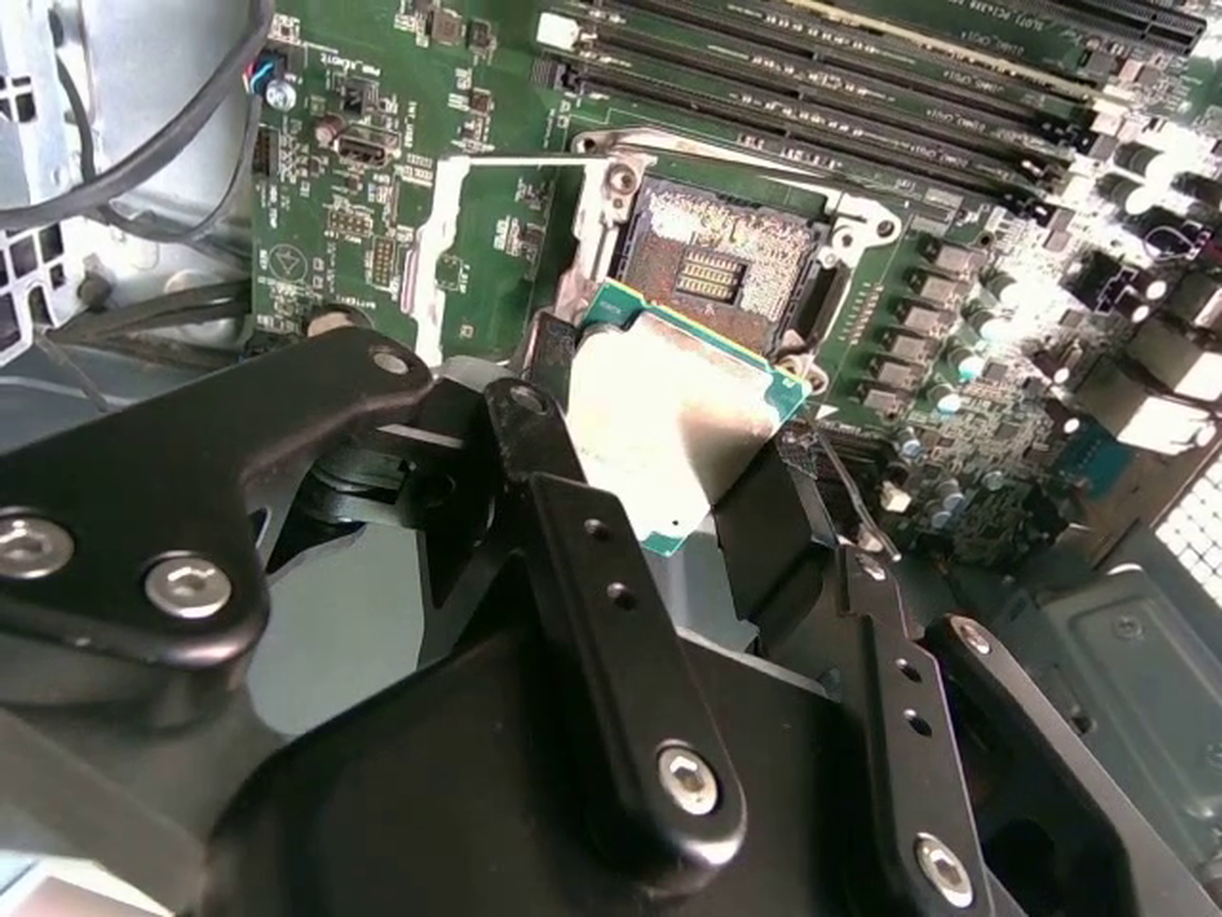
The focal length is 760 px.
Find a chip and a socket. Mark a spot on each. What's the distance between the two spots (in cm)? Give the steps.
Chip: pixel (678, 411), depth ≈ 13.8 cm
Socket: pixel (718, 258), depth ≈ 23.5 cm
Difference in the image plane ≈ 5.7 cm
Depth difference = 23.5 - 13.8 = 9.7 cm
Straight-line distance = √(difference in the image plane² + depth difference²) = √(5.7² + 9.7²) = 11.3 cm
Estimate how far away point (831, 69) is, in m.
0.204
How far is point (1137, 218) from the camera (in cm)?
22.9
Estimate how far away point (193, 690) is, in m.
0.061
